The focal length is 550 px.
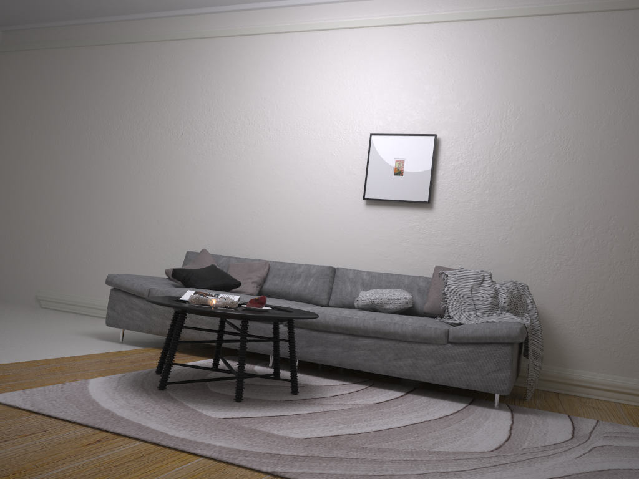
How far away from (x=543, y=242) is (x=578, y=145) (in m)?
0.78

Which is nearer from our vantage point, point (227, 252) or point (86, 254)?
point (227, 252)

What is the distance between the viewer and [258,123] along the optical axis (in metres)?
5.24

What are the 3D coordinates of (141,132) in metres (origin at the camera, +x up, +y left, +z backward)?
(1.11, 2.07, -5.72)

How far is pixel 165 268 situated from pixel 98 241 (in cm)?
92

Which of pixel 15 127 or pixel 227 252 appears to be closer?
pixel 227 252

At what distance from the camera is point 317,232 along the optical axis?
4.89 m

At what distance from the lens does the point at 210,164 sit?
5.38m

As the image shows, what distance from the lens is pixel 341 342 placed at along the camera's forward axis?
3.49 metres

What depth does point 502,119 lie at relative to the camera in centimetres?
442

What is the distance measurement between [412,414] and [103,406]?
1.45m

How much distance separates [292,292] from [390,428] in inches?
83.7

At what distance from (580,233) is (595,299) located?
49 cm

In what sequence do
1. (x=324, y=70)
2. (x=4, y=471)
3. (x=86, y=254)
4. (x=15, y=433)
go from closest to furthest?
1. (x=4, y=471)
2. (x=15, y=433)
3. (x=324, y=70)
4. (x=86, y=254)

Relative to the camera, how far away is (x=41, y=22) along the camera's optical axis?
635cm

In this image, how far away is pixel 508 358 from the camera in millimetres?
3127

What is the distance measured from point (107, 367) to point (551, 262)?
3.15m

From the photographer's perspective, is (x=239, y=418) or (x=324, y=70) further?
(x=324, y=70)

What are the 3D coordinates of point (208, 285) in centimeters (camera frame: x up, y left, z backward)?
(-35, 102, -422)

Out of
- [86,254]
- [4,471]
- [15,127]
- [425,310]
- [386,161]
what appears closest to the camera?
[4,471]

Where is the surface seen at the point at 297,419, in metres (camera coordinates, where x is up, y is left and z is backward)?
(-0.80, 0.20, -2.46)

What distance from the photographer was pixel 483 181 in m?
4.42

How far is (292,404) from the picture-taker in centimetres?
273
